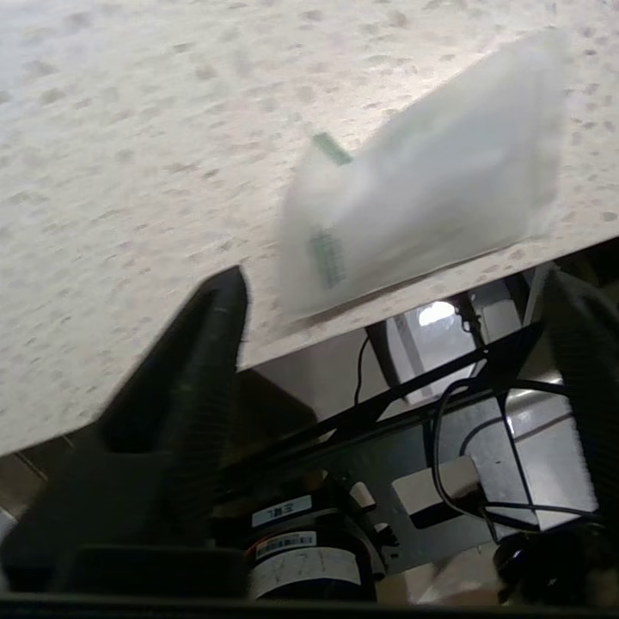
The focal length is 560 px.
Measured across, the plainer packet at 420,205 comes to 0.052 metres.
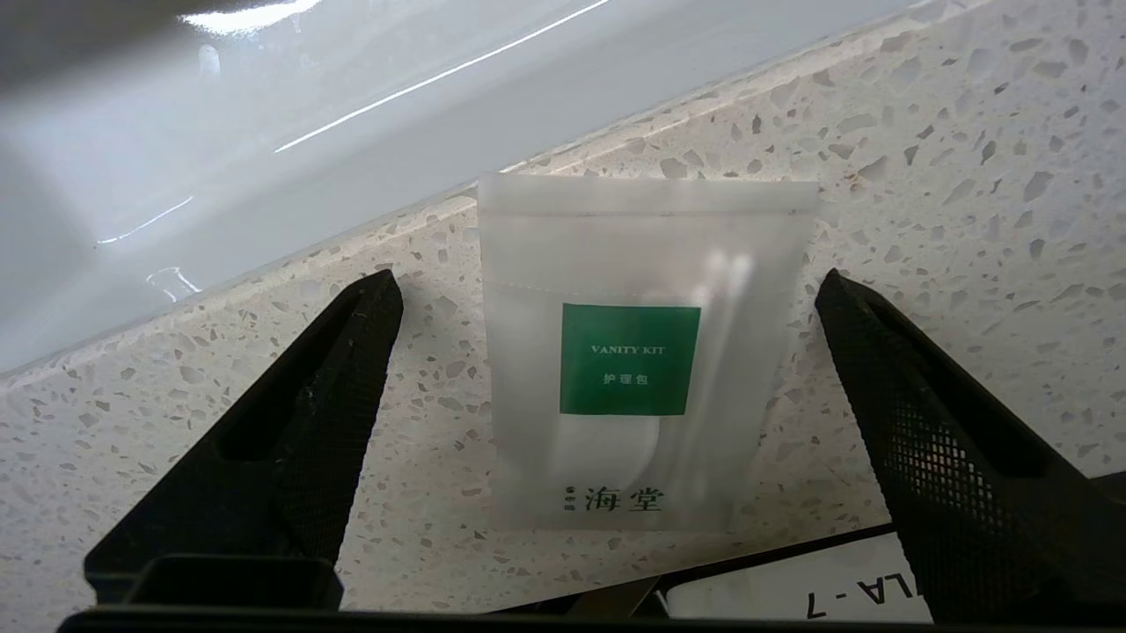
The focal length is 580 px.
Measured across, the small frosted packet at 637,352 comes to 0.067 metres.
